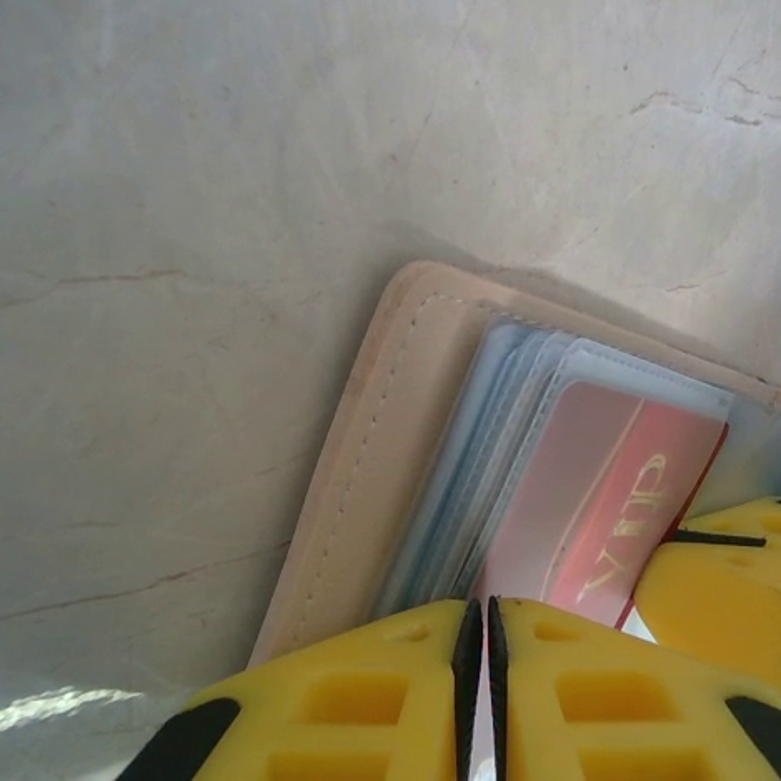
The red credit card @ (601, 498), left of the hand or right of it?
Right
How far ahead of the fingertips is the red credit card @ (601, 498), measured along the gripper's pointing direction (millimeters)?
21 mm
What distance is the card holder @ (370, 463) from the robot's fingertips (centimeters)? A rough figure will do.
3 cm
